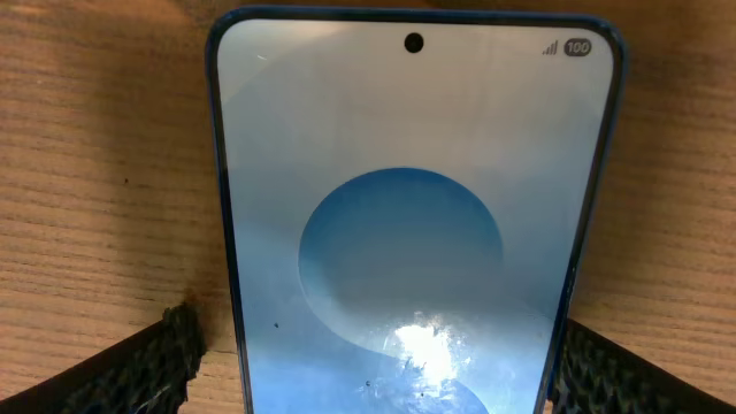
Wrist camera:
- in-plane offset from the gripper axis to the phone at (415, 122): 0.4 in right, 2.2 in up
